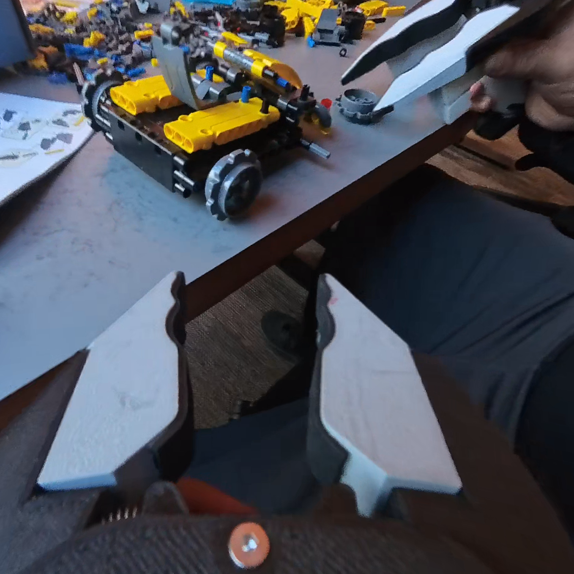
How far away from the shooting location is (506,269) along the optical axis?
0.35 metres

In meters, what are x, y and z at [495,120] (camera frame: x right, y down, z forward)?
(0.186, -0.150, 0.344)

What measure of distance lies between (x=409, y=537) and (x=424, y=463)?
1.7 centimetres

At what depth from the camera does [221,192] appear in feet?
0.58

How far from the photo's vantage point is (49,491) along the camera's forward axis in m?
0.05

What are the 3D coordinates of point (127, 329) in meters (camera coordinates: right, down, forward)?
(-0.047, 0.012, 0.093)

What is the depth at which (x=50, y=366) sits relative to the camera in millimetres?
129

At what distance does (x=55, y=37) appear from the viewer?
1.045ft

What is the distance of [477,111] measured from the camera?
0.34 m

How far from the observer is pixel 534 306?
0.32m

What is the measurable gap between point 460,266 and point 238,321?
2.250ft

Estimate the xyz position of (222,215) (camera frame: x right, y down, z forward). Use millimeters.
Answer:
(-38, -39, 192)

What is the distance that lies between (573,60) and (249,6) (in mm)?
358

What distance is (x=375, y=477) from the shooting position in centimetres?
6.3

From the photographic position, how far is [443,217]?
1.283ft
